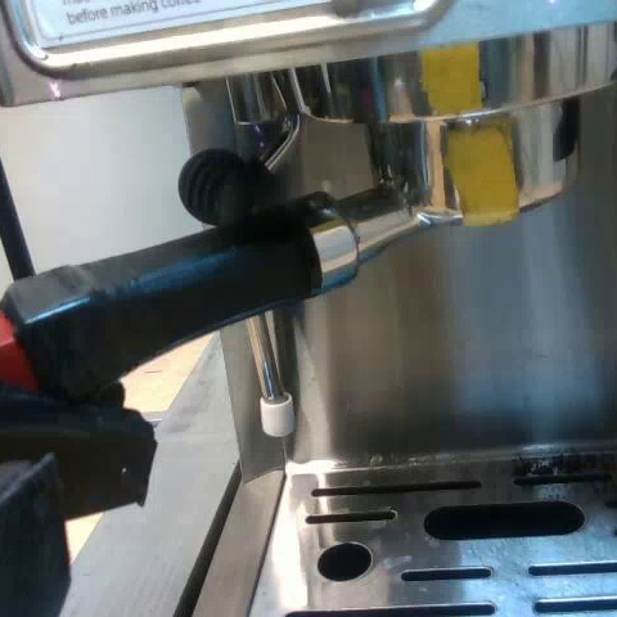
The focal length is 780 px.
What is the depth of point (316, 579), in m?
0.270
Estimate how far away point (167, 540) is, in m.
0.310
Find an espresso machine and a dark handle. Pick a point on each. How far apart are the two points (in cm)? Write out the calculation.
Espresso machine: at (519, 176), depth ~ 21.5 cm
Dark handle: at (91, 320), depth ~ 17.9 cm
Gap in the image plane ~ 11.2 cm
Depth gap = 21.5 - 17.9 = 3.6 cm
Total distance = sqrt(gap in the image plane**2 + depth gap**2) = sqrt(11.2**2 + 3.6**2) = 11.8 cm
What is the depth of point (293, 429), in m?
0.320
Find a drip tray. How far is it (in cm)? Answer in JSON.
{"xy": [548, 532], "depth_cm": 27.8}
